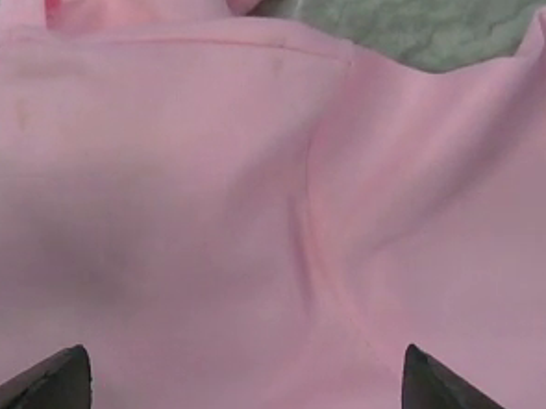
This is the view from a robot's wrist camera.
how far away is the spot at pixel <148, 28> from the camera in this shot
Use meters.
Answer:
Maybe 0.251 meters.
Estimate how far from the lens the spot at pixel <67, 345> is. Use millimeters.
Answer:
Close to 275 millimeters.
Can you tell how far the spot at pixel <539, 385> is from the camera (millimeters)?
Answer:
Close to 249 millimeters.
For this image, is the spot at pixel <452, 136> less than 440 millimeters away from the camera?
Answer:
Yes.
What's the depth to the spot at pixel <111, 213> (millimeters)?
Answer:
Close to 255 millimeters.
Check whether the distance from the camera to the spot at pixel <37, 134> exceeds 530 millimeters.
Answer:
No.
